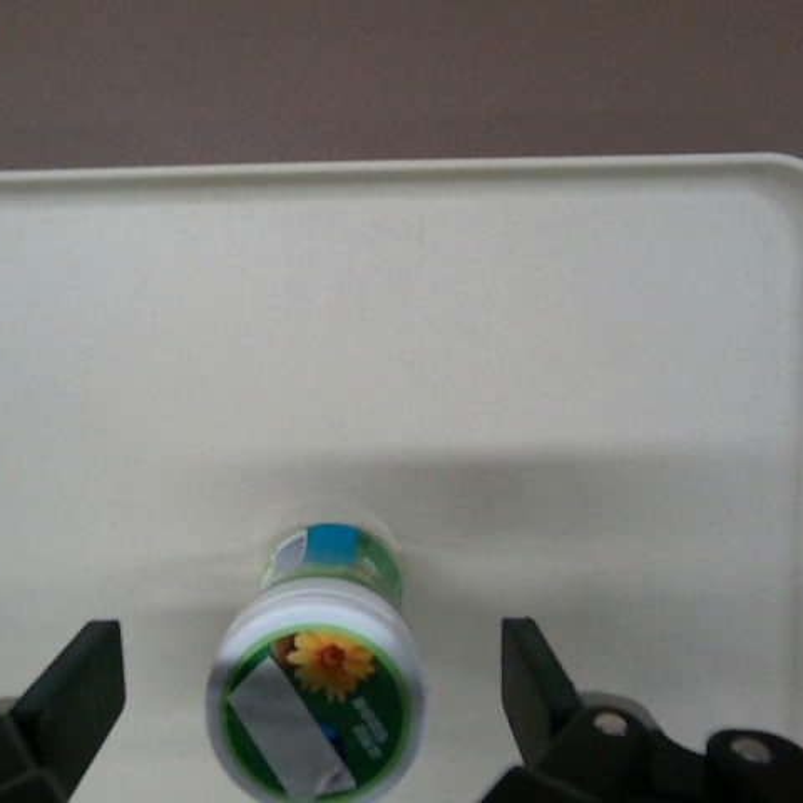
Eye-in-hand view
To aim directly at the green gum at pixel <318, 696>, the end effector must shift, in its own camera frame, down.
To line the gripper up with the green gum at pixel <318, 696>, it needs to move 1 mm right.
